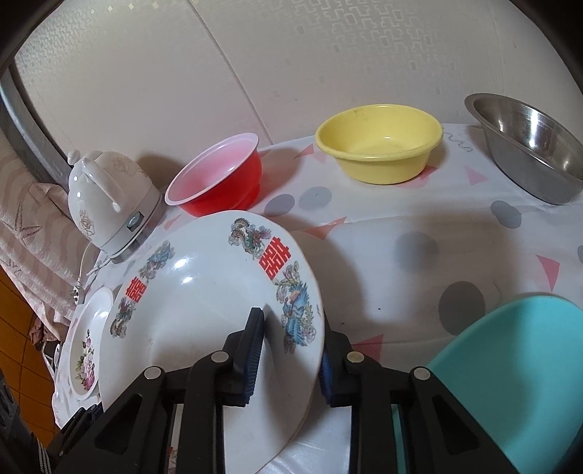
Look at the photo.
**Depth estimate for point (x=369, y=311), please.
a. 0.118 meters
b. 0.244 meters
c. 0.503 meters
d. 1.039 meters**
a

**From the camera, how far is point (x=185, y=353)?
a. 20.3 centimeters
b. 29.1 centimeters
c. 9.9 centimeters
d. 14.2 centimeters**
d

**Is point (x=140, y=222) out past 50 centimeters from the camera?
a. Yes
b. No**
b

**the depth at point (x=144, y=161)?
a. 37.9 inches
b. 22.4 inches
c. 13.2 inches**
c

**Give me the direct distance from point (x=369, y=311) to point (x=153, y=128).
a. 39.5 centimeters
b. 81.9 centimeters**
a

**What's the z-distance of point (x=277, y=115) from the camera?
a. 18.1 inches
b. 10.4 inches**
b

